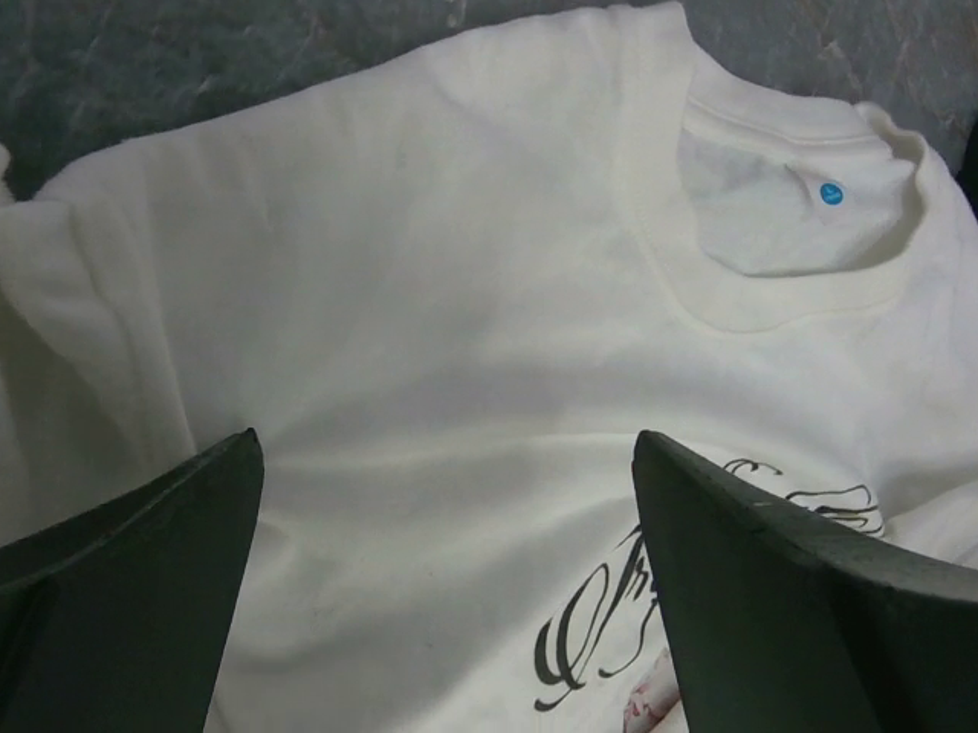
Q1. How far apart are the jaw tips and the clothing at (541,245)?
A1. Approximately 2.8 inches.

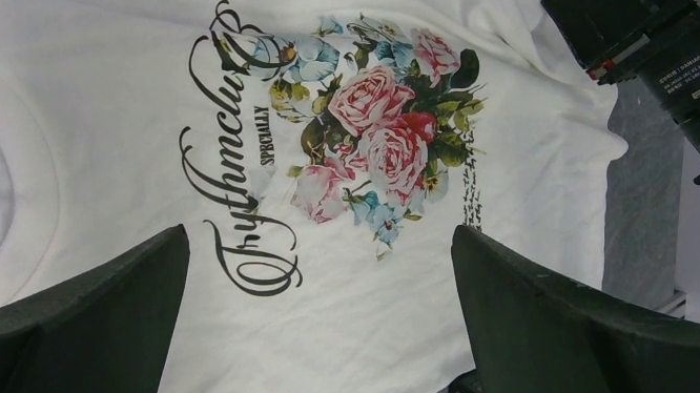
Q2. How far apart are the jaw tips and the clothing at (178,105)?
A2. Approximately 7.0 inches.

